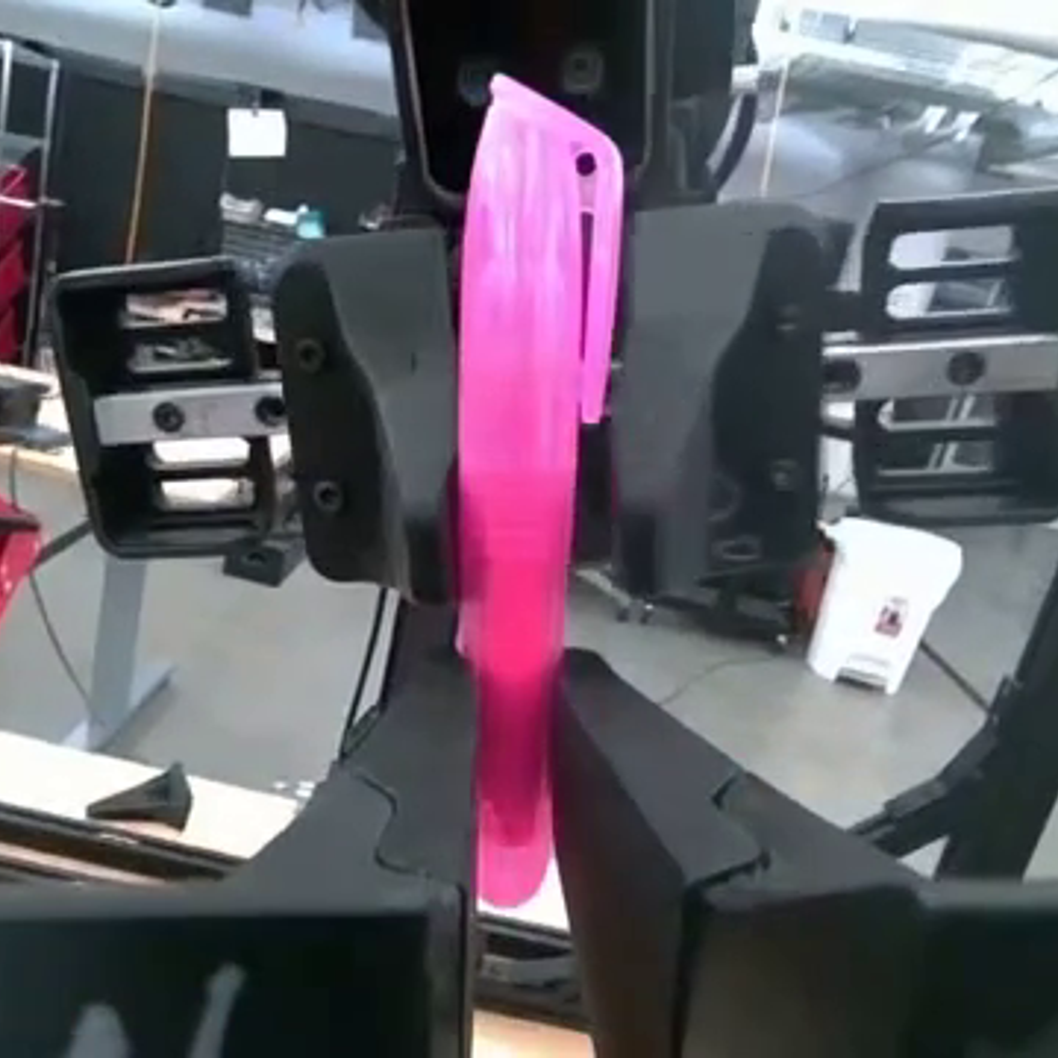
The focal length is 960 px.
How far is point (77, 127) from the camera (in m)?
4.452
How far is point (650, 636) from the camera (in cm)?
377.5
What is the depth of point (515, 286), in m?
0.089
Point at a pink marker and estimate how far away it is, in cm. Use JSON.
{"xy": [536, 321], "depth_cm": 8.9}
